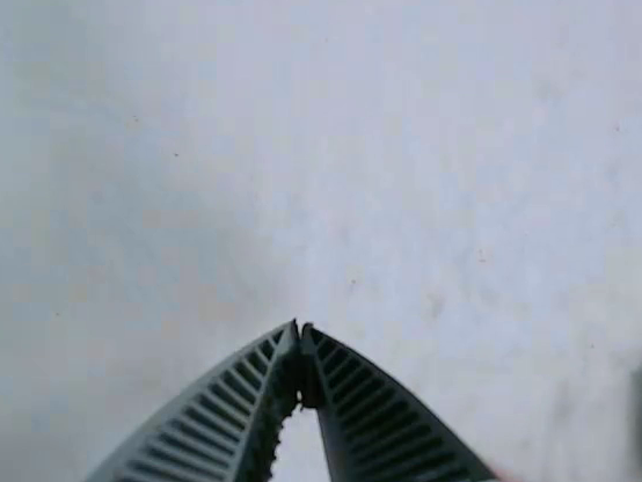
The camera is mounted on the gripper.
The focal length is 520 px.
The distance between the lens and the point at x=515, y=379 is six inches.
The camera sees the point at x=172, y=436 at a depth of three inches.
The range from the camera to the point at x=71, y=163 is seven inches.
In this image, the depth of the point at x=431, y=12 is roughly seven inches.
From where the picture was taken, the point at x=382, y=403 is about four inches away.
